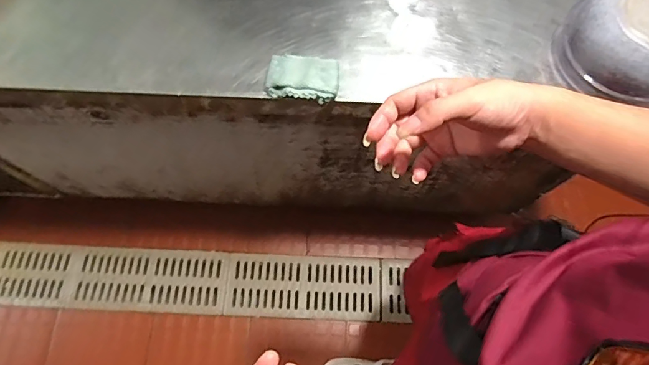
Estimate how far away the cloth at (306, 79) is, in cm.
70.7
